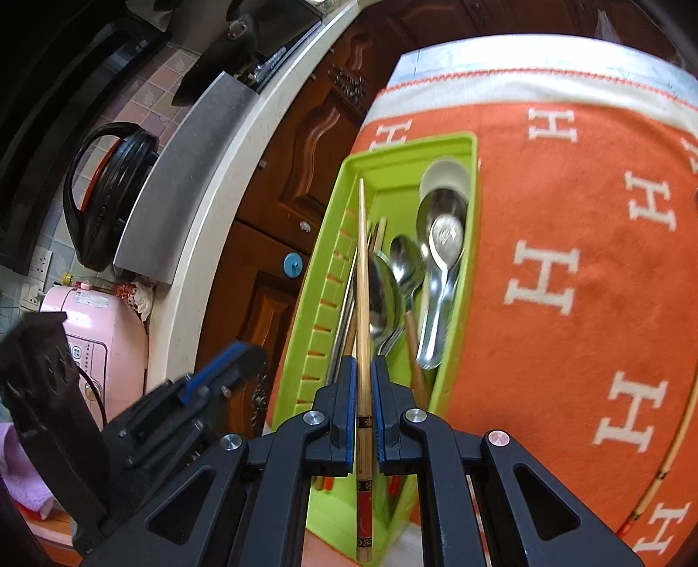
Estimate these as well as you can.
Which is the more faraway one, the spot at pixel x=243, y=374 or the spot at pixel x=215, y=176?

The spot at pixel x=215, y=176

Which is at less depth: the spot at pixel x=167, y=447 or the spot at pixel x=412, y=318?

The spot at pixel x=167, y=447

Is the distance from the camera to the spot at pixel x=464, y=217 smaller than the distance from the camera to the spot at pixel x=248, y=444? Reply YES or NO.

NO

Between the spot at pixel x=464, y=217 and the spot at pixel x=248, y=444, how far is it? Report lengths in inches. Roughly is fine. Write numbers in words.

Seven inches

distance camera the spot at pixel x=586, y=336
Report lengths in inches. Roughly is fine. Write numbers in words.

Five inches

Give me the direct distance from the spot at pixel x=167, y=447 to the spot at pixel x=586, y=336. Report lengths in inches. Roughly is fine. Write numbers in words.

Nine inches

